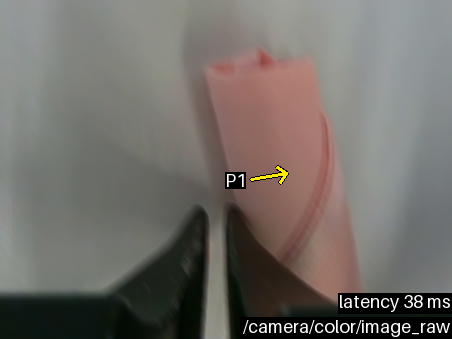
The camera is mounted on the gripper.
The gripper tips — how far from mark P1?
approximately 28 millimetres
